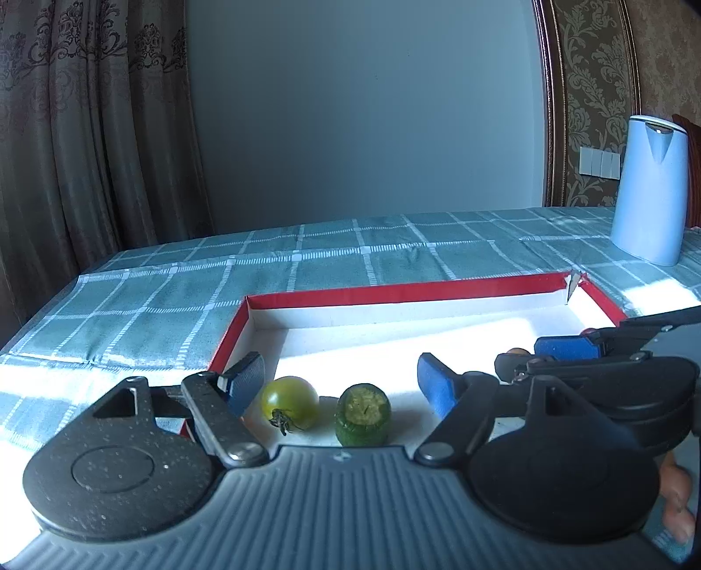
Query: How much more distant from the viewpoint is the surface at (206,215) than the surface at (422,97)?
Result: by 0.295 m
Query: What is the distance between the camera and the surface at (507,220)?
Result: Depth: 0.528 m.
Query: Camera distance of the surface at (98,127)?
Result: About 0.638 m.
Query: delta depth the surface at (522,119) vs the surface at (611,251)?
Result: 0.467 m farther.
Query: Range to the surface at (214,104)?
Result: I'd say 1.019 m.
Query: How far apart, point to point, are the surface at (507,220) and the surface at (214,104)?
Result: approx 1.056 m
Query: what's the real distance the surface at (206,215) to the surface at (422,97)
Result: Approximately 0.904 m.
